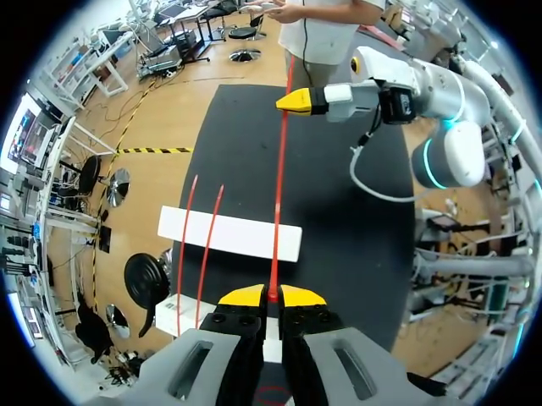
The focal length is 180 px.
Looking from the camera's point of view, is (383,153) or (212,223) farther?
(383,153)

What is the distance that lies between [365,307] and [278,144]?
507 mm

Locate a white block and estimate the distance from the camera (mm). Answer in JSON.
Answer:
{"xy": [229, 234], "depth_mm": 307}

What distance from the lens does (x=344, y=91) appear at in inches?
6.35

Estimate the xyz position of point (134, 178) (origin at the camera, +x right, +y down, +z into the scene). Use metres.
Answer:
(-1.262, -0.271, 1.229)

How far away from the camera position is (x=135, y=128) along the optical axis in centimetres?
132.2

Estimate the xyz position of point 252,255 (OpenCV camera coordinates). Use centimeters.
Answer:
(-3.9, 8.0, 30.3)

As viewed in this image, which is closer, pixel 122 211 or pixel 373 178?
pixel 373 178

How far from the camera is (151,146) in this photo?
128.4 cm

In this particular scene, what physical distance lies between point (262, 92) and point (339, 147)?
1.004 feet

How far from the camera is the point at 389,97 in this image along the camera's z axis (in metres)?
0.16

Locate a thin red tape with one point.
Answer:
(279, 194)

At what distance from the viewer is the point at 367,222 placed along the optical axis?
432 mm

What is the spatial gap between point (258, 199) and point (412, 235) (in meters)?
0.48

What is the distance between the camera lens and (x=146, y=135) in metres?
1.30

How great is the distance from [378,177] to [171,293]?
0.67 metres

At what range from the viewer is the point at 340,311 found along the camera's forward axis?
0.39m

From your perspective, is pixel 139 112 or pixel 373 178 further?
pixel 139 112

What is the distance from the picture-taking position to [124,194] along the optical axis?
1201 mm
